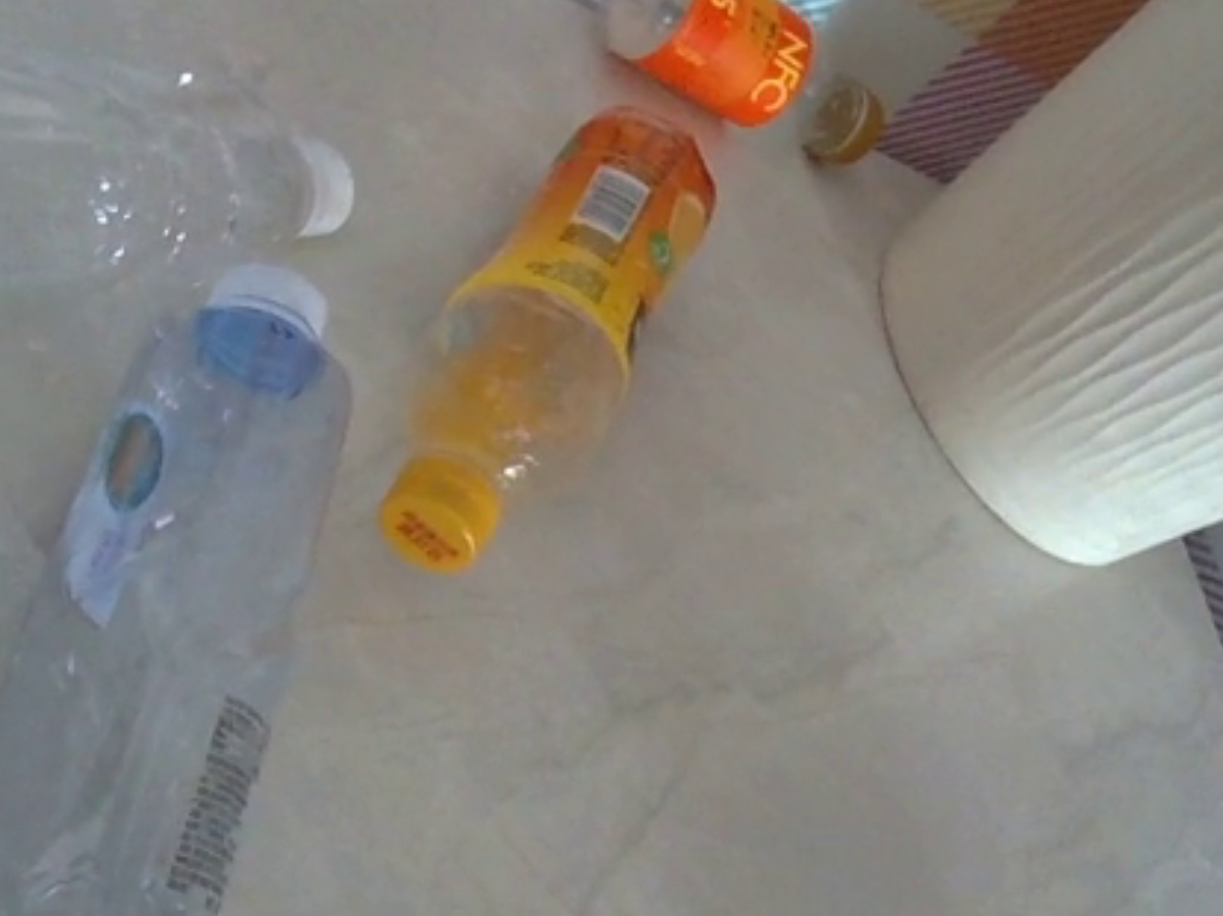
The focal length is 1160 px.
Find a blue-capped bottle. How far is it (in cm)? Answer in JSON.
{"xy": [113, 773], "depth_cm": 22.4}
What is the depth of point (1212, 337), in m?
0.470
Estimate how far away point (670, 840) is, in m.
0.367
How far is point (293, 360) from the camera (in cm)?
30.4
